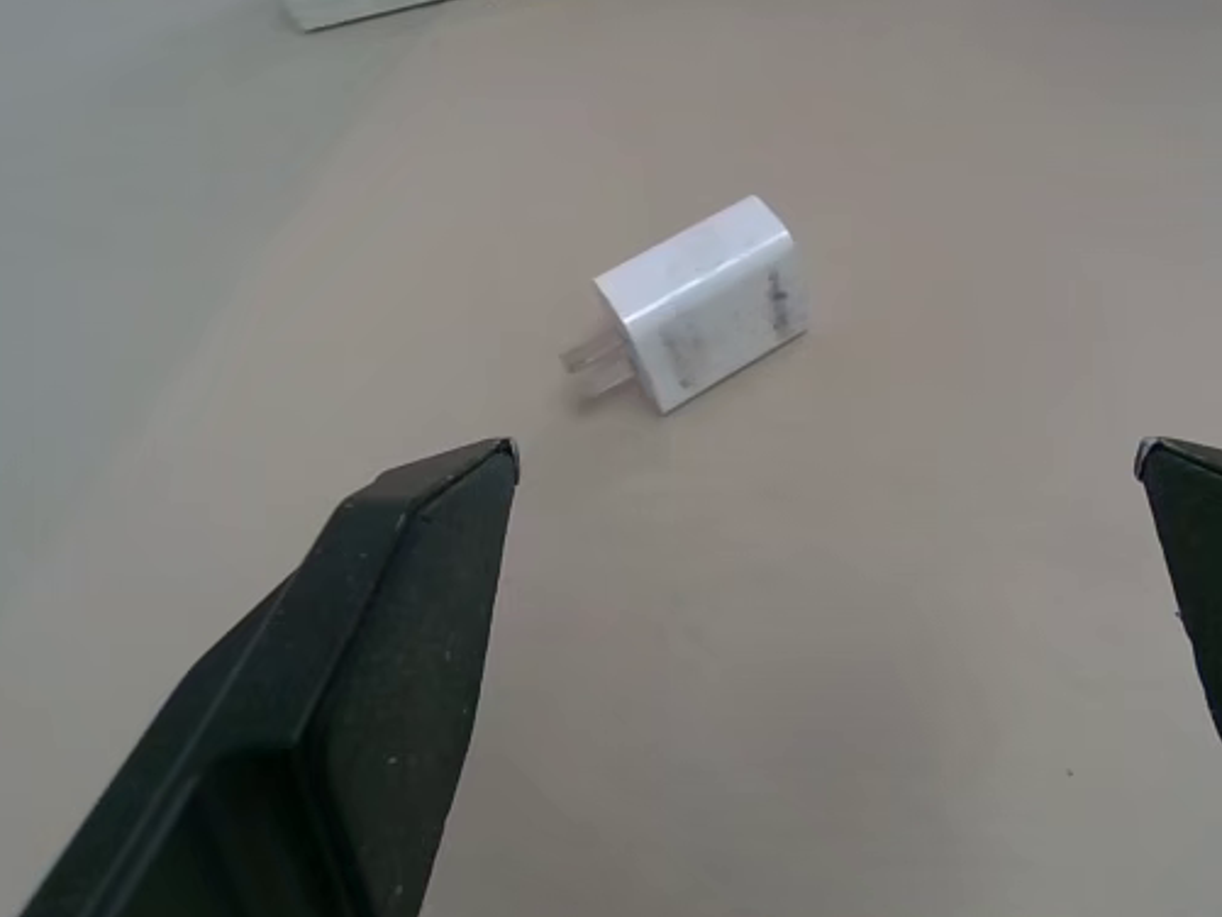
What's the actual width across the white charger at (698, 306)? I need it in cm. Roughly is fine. 4 cm or so.
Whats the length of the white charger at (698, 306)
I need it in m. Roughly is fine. It's 0.06 m long.
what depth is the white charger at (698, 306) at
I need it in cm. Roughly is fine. Looks like 22 cm.
